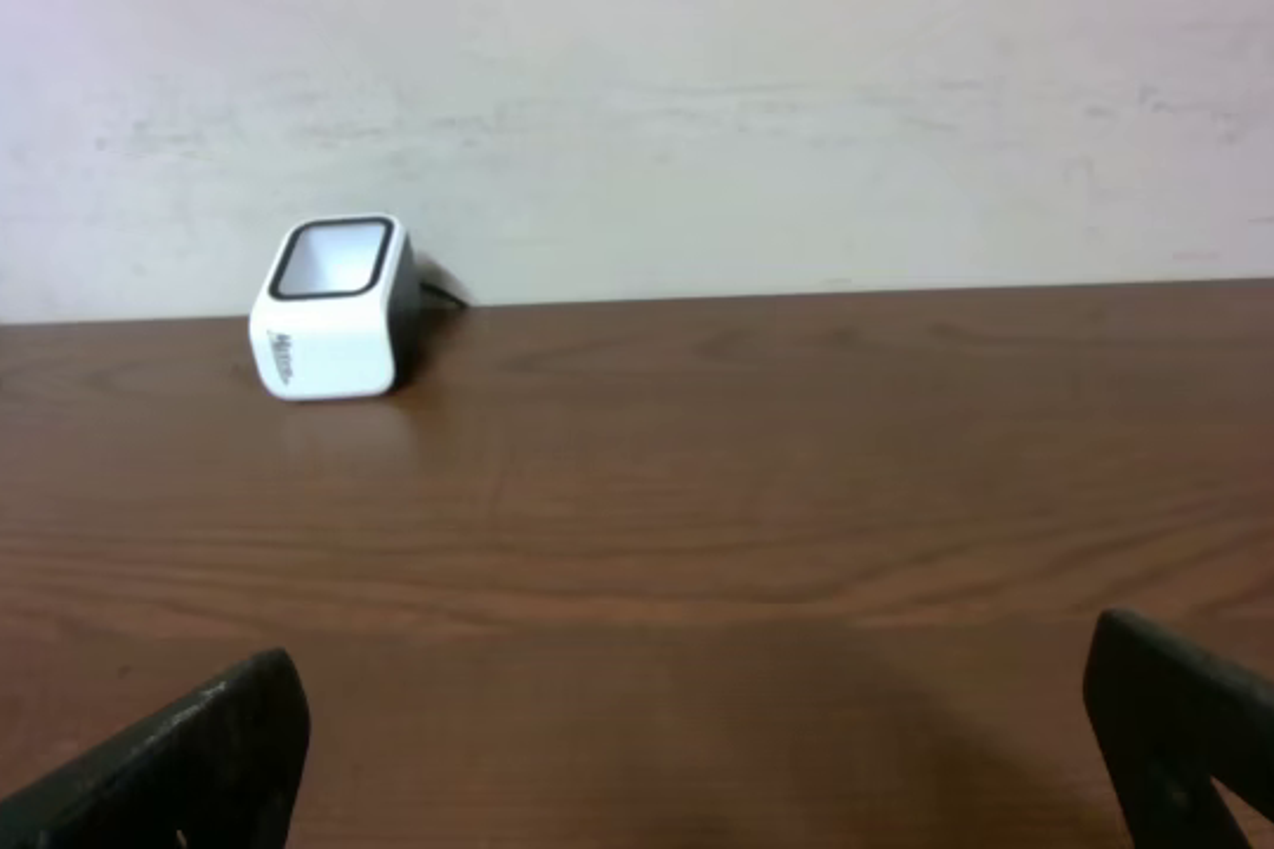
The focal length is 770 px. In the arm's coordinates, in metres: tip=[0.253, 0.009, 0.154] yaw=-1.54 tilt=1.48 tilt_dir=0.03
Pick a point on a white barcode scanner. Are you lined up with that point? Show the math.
White barcode scanner: at (333, 326)
Spot straight below the gripper: below the picture
Error right in the picture ≈ -0.217 m
Error up in the picture ≈ 0.371 m
Picture right, in the arm's axes = (cos(yaw), sin(yaw)) = (cos(-1.54), sin(-1.54)) = (0.031, -1.000)
Picture up, in the arm's axes = (-sin(yaw), cos(yaw)) = (1.000, 0.031)
Move = error right · picture right + error up · picture up = -0.217 · (0.031, -1.000) + 0.371 · (1.000, 0.031) = (0.364, 0.229) m
Goal = tip + move = (0.253, 0.009) + (0.364, 0.229) = (0.617, 0.238) m
Length of the move = √(0.364² + 0.229²) = 0.430 m
Lined up (within 0.02 m)? 0.430 ≥ 0.02, so no
